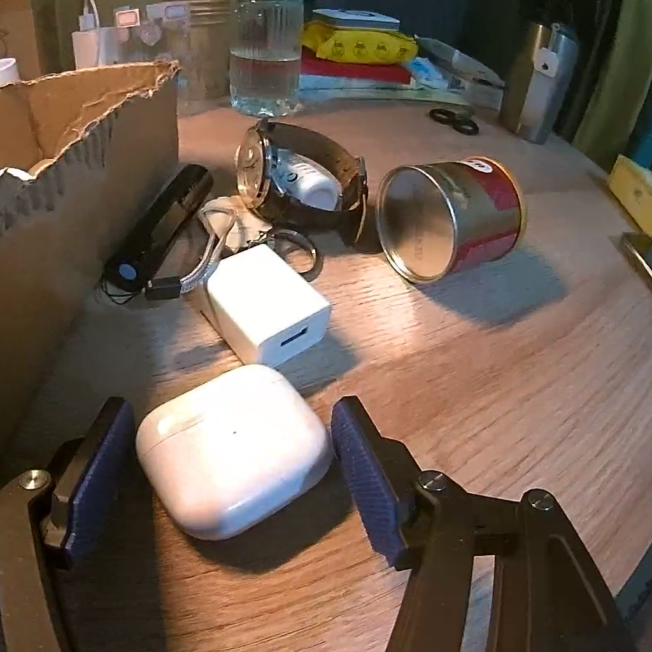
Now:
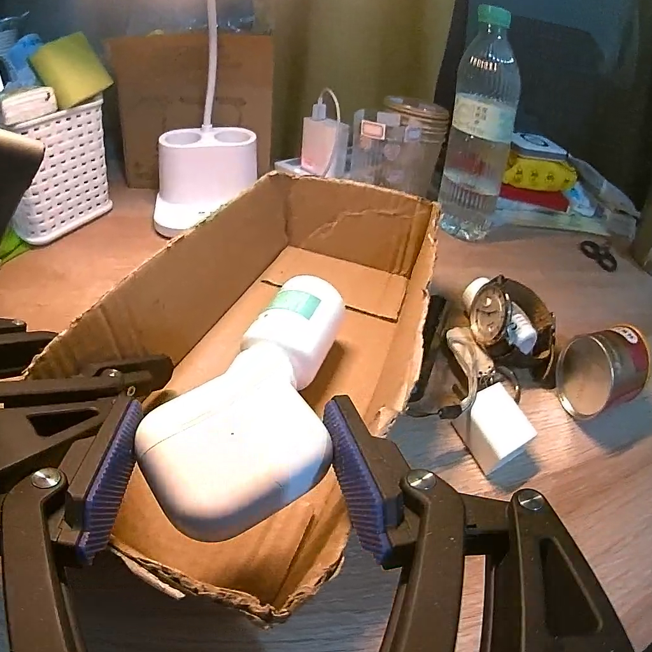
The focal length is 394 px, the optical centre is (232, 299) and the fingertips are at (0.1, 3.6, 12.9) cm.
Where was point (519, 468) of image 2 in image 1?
[320, 360]
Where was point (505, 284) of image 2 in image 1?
[272, 130]
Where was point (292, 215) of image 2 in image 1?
[39, 124]
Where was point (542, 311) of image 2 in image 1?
[346, 158]
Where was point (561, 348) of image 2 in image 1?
[377, 197]
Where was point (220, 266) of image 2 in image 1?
out of view
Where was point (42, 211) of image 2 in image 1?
out of view
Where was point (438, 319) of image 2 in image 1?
[188, 189]
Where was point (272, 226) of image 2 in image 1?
[14, 140]
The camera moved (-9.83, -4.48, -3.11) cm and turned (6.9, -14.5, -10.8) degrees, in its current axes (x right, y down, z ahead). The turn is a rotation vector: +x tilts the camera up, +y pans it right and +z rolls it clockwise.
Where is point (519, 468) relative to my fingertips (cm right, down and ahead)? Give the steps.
In image 1: (320, 360)
Lens distortion: too large to triangulate
Estimated depth: about 16.1 cm
Right of the camera: about 16.0 cm
Down from the camera: about 9.4 cm
From the fingertips = (right, down, depth) - fingertips = (16.0, 9.4, 16.1) - (0.1, 3.6, 12.9) = (15.9, 5.8, 3.2) cm
Between the fingers? no
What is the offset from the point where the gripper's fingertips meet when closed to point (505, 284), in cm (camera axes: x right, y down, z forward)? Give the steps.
In image 1: (272, 130)
Lens distortion: too large to triangulate
Estimated depth: about 21.9 cm
Right of the camera: about 18.4 cm
Down from the camera: about -1.0 cm
From the fingertips = (right, down, depth) - fingertips = (18.4, -1.0, 21.9) - (0.1, 3.6, 12.9) = (18.3, -4.6, 9.0) cm
Between the fingers? no
